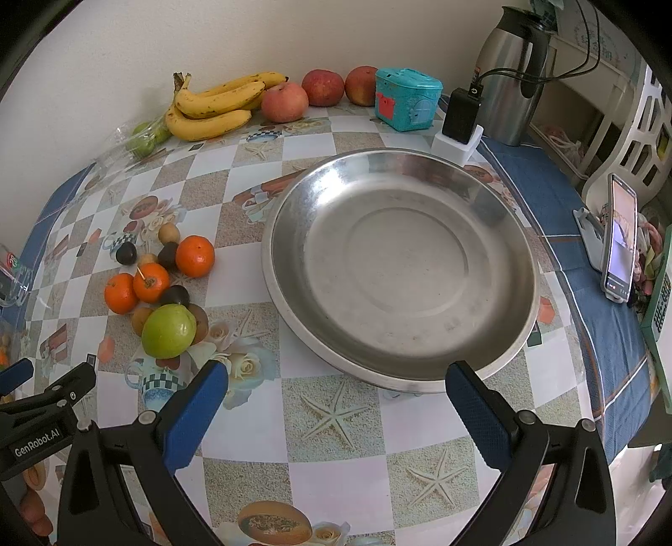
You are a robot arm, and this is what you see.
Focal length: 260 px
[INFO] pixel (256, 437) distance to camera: 0.15 m
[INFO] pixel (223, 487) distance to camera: 0.13 m
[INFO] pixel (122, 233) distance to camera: 0.25 m
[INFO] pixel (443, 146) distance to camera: 0.27 m
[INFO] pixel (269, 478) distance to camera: 0.14 m
